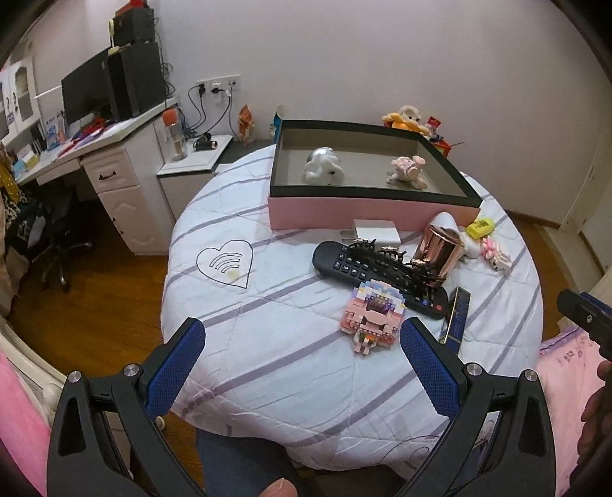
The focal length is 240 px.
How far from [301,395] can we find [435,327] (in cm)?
13.8

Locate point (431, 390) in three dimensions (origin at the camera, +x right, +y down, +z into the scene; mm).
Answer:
(52, 55, 70)

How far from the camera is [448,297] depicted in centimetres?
21.2

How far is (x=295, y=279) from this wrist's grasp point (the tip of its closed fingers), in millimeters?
96

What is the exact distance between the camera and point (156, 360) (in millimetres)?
70

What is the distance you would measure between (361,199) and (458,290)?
0.145 meters

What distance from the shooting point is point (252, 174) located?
1.157 feet

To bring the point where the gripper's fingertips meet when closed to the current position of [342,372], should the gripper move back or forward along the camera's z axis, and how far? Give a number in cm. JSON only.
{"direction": "forward", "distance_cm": 3.7}

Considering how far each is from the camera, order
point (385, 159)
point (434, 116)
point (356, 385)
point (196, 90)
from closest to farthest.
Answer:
point (356, 385), point (385, 159), point (196, 90), point (434, 116)

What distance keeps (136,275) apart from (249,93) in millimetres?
1145

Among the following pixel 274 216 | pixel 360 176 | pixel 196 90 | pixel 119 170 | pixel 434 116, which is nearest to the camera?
pixel 274 216

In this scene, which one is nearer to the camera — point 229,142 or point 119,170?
point 119,170

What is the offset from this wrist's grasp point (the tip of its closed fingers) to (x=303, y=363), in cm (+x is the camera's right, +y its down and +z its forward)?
(0.3, 5.4, 4.2)

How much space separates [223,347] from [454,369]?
0.171 metres

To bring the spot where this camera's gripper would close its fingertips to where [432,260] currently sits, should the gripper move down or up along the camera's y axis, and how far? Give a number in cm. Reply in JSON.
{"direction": "up", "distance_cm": 2.5}

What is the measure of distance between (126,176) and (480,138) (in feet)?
6.457

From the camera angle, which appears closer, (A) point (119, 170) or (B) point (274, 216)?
(B) point (274, 216)

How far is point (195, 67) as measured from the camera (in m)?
0.855

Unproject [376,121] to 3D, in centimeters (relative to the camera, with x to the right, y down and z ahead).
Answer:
(41.8, -71.0, 110.2)

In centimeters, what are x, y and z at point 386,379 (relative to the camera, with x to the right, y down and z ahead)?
(7.0, 10.3, 16.1)

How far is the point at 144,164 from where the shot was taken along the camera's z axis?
81.8 cm

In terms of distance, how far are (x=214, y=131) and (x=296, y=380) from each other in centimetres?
134.3

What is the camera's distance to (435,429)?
0.413 ft

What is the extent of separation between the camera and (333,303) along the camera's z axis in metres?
0.210

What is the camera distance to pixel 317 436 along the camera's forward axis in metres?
0.135

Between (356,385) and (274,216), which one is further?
(274,216)

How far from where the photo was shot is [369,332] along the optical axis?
0.572 ft
